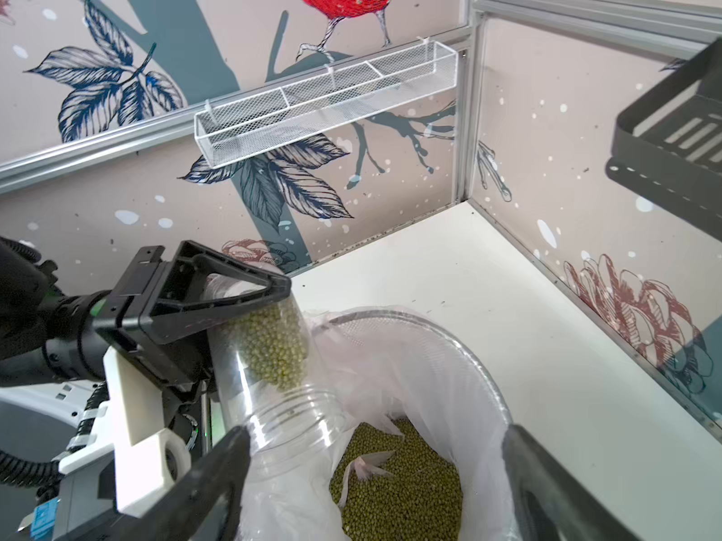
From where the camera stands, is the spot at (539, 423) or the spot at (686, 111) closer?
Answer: The spot at (686, 111).
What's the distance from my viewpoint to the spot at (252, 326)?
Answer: 0.200 meters.
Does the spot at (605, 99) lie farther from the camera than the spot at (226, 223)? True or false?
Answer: False.
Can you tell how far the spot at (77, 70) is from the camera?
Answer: 0.452 meters.
